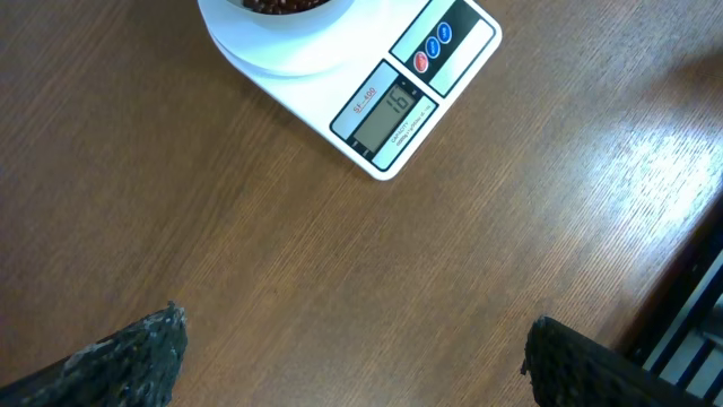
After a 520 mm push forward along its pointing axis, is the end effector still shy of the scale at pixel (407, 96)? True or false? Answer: False
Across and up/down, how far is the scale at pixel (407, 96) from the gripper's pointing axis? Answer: It's 3.5 cm right and 2.3 cm up in the gripper's frame.
